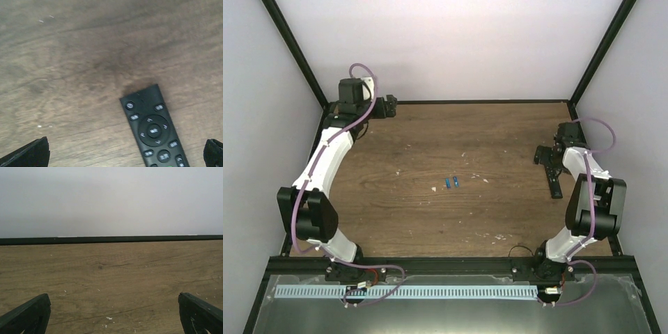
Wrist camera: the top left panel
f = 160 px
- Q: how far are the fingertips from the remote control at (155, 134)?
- Distance from the fingertips to the remote control at (155, 134): 5.4cm.
